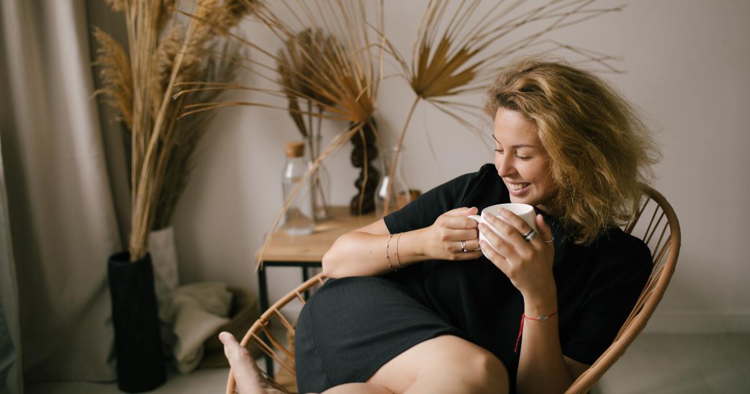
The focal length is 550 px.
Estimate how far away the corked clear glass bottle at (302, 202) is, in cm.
199.6
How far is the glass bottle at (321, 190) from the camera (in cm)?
212.9
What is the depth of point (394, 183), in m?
1.964
